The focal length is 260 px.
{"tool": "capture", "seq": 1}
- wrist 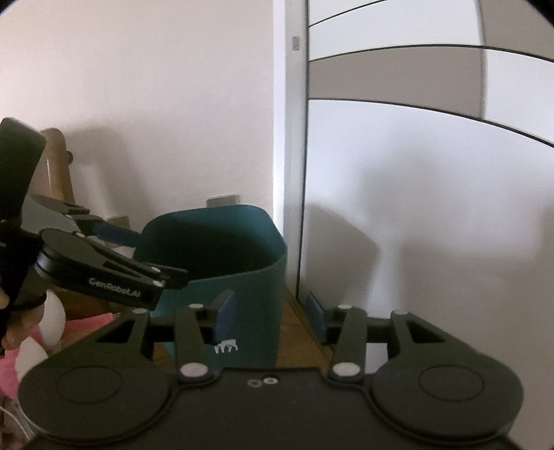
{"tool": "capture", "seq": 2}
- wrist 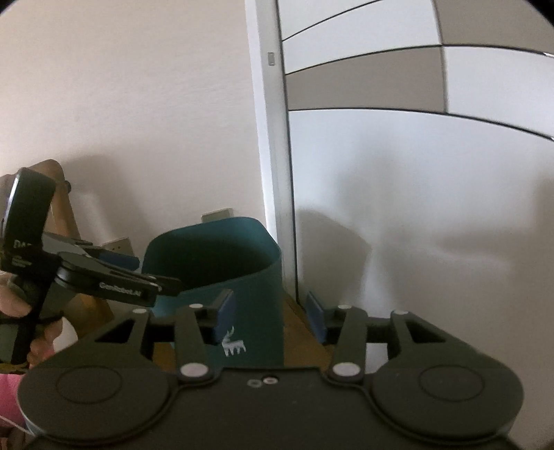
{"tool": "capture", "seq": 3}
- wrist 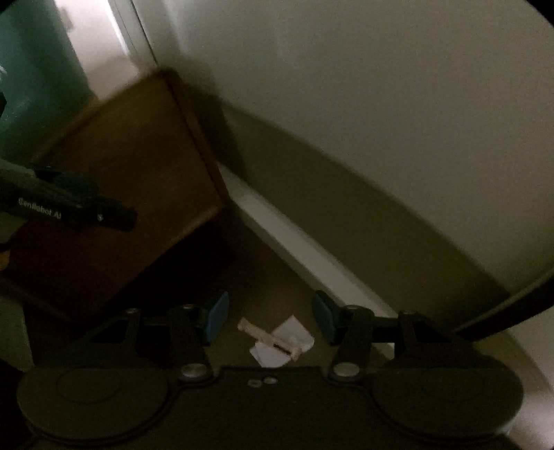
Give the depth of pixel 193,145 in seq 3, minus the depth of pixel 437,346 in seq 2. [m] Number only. 0.337
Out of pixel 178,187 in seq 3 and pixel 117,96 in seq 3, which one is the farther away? pixel 178,187 in seq 3
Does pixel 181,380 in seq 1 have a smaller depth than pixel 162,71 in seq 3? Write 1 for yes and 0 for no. 1
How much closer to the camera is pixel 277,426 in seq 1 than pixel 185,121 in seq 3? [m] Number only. 0.323
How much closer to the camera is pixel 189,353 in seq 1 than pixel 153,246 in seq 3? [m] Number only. 0.395
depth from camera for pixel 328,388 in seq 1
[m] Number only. 0.051
